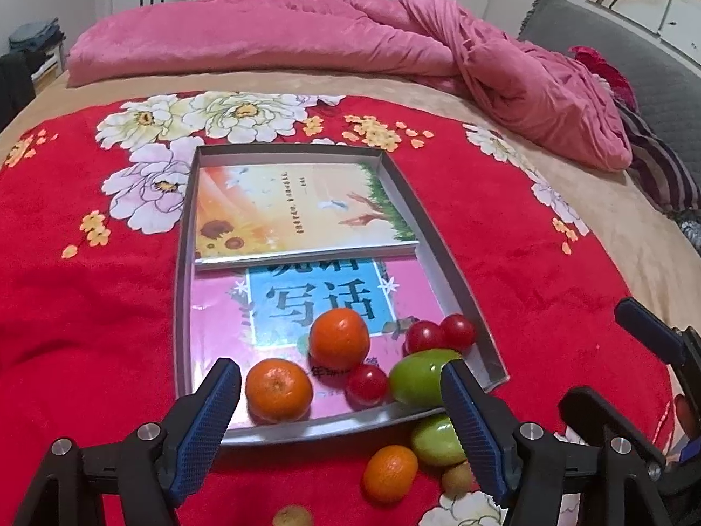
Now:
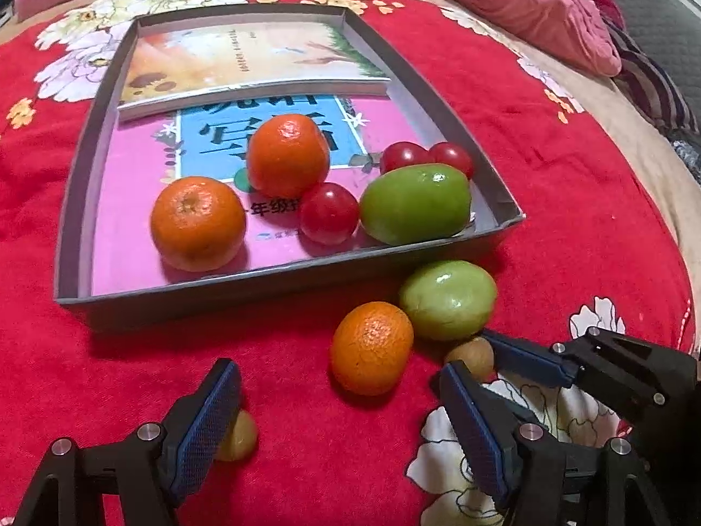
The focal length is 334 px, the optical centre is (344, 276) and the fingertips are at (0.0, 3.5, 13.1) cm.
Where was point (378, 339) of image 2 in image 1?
[394, 469]
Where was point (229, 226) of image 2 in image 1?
[303, 400]
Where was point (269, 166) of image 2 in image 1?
[328, 352]
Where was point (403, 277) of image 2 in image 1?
[414, 423]
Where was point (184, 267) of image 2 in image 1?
[270, 421]
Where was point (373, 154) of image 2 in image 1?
[401, 320]
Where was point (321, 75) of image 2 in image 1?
[362, 240]
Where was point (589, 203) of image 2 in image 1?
[575, 340]
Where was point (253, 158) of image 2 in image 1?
[314, 341]
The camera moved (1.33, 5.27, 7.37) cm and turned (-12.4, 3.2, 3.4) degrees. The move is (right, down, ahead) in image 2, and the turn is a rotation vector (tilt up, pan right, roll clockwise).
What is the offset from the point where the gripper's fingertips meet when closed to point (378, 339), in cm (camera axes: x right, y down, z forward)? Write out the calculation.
In image 1: (394, 469)
Lens distortion: too large to triangulate
Depth: about 12.6 cm
Right of the camera = (x - centre x) * depth / focal length = (378 - 344) * 12.6 / 334 = 1.3 cm
Down from the camera = (y - centre y) * depth / focal length = (339 - 276) * 12.6 / 334 = 2.4 cm
From the fingertips = (right, down, depth) - fingertips = (1.3, 2.4, 12.6) - (0.0, 3.5, 13.1) = (1.3, -1.1, -0.5) cm
Is that point where the fingertips would close? maybe
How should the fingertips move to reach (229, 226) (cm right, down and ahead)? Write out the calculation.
In image 1: (303, 400)
Lens distortion: too large to triangulate
Depth: about 12.2 cm
Right of the camera: about -4.4 cm
Down from the camera: about -1.9 cm
From the fingertips = (right, down, depth) - fingertips = (-4.4, -1.9, 12.2) - (0.0, 3.5, 13.1) = (-4.4, -5.4, -0.9) cm
Is that point where the fingertips would close? no
